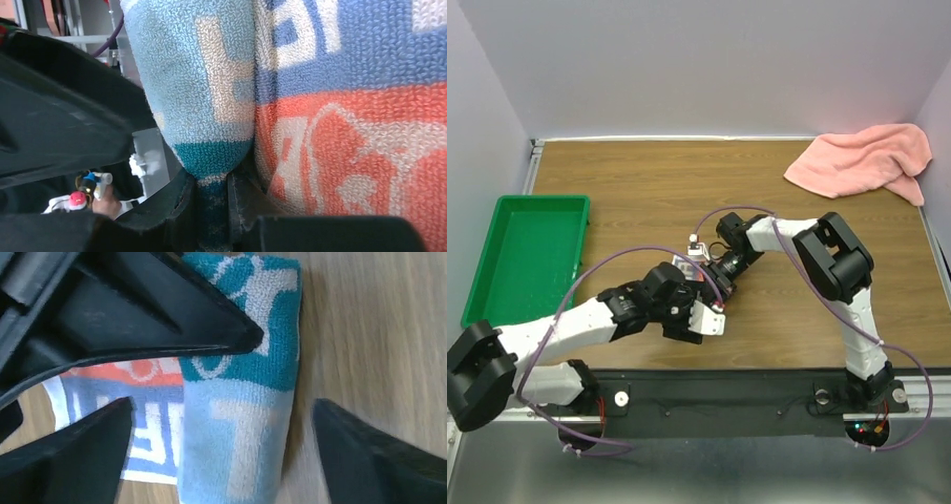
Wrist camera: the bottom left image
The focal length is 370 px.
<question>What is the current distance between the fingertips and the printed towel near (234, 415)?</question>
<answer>It measures 17 mm.</answer>
